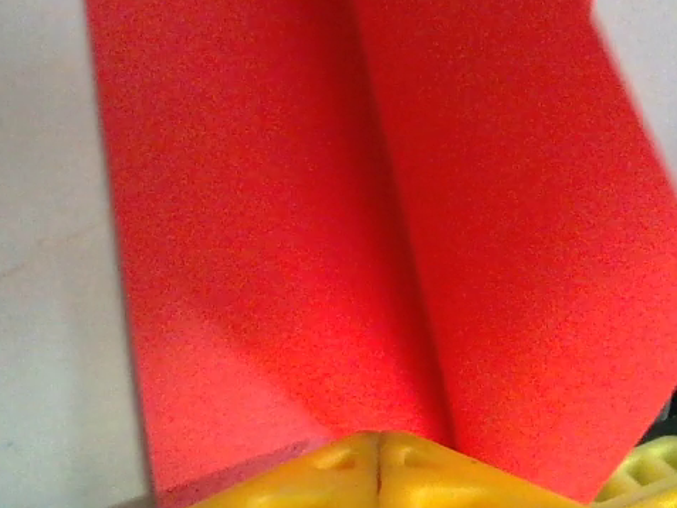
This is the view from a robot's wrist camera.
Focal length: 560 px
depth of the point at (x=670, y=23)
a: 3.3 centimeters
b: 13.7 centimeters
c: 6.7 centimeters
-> b
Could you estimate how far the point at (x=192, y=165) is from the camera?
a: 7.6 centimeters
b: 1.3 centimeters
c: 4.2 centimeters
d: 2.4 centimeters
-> a
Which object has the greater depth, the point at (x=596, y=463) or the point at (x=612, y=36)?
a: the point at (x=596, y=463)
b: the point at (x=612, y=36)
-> b
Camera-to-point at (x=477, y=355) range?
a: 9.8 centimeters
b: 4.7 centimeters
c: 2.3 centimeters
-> a
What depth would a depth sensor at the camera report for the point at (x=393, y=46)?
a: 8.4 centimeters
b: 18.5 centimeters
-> a
